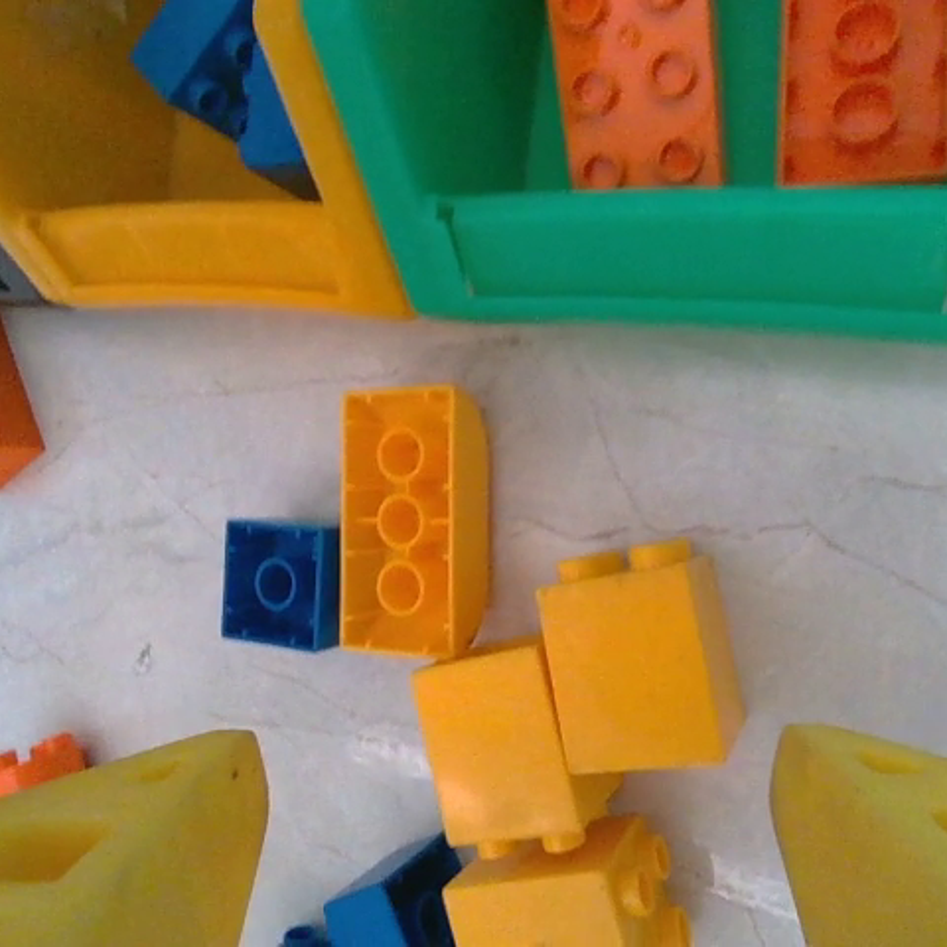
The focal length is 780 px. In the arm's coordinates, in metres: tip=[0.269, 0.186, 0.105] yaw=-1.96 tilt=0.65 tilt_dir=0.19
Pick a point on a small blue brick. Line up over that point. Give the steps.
Small blue brick: pixel (279, 563)
Where the gripper would land: (640, 678)
Offset right in the image ≈ -0.096 m
Offset up in the image ≈ 0.021 m
Image right, in the arm's axes = (cos(yaw), sin(yaw)) = (cos(-1.96), sin(-1.96)) = (-0.379, -0.925)
Image up, in the arm's axes = (-sin(yaw), cos(yaw)) = (0.925, -0.379)
Move = offset right × image right + offset up × image up = -0.096 × (-0.379, -0.925) + 0.021 × (0.925, -0.379) = (0.056, 0.081) m
Target = tip + move = (0.269, 0.186) + (0.056, 0.081) = (0.325, 0.267) m
Distance to move = √(0.056² + 0.081²) = 0.098 m
Already lined up (within 0.02 m)? 0.098 ≥ 0.02, so no
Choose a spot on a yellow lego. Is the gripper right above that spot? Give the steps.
Yellow lego: pixel (638, 642)
Where the gripper would land: (640, 678)
Offset right in the image ≈ 0.000 m
Offset up in the image ≈ 0.006 m
Image right, in the arm's axes = (cos(yaw), sin(yaw)) = (cos(-1.96), sin(-1.96)) = (-0.379, -0.925)
Image up, in the arm's axes = (-sin(yaw), cos(yaw)) = (0.925, -0.379)
Move = offset right × image right + offset up × image up = 0.000 × (-0.379, -0.925) + 0.006 × (0.925, -0.379) = (0.006, -0.002) m
Target = tip + move = (0.269, 0.186) + (0.006, -0.002) = (0.275, 0.184) m
Distance to move = √(0.006² + (-0.002)²) = 0.006 m
Lined up (within 0.02 m)? 0.006 < 0.02, so yes
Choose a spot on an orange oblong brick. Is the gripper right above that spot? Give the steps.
Orange oblong brick: pixel (638, 83)
Where the gripper would land: (640, 678)
Offset right in the image ≈ 0.003 m
Offset up in the image ≈ 0.118 m
Image right, in the arm's axes = (cos(yaw), sin(yaw)) = (cos(-1.96), sin(-1.96)) = (-0.379, -0.925)
Image up, in the arm's axes = (-sin(yaw), cos(yaw)) = (0.925, -0.379)
Move = offset right × image right + offset up × image up = 0.003 × (-0.379, -0.925) + 0.118 × (0.925, -0.379) = (0.108, -0.047) m
Target = tip + move = (0.269, 0.186) + (0.108, -0.047) = (0.377, 0.139) m
Distance to move = √(0.108² + (-0.047)²) = 0.118 m
Lined up (within 0.02 m)? 0.118 ≥ 0.02, so no
